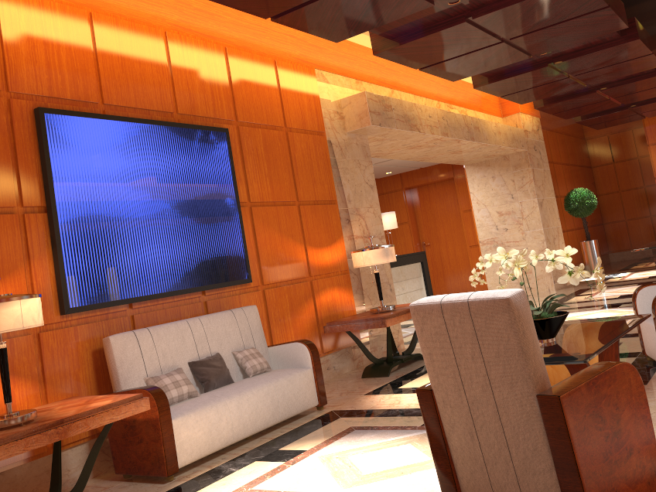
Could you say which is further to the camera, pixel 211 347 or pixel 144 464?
pixel 211 347

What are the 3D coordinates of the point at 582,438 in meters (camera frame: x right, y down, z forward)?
(0.92, 0.69, 2.56)

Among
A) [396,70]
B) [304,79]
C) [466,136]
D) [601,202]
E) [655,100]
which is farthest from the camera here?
[601,202]

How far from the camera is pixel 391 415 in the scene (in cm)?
520

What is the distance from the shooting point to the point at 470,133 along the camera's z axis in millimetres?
10889

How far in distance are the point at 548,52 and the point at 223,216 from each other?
4.70m

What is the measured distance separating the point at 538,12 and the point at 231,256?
3.84m

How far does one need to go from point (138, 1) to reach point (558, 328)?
4.25 m

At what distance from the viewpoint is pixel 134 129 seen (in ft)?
17.6

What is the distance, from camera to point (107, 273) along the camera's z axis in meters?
4.97

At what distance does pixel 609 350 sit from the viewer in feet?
14.7

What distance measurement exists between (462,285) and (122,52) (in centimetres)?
1185

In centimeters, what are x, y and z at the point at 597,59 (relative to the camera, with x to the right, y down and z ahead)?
(360, -248, 913)

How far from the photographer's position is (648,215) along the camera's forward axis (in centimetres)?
1858

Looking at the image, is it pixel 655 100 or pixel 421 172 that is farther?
pixel 421 172

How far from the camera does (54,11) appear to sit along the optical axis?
4954 mm

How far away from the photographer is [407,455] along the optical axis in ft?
13.5

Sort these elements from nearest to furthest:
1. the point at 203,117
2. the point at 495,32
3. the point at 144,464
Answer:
the point at 144,464, the point at 203,117, the point at 495,32

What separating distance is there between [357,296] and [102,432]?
14.3 ft

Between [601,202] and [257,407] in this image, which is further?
[601,202]

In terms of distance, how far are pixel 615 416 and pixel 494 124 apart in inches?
386

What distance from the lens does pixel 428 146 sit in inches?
418

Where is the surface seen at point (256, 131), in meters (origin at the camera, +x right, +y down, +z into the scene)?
(-0.72, -1.15, 6.78)
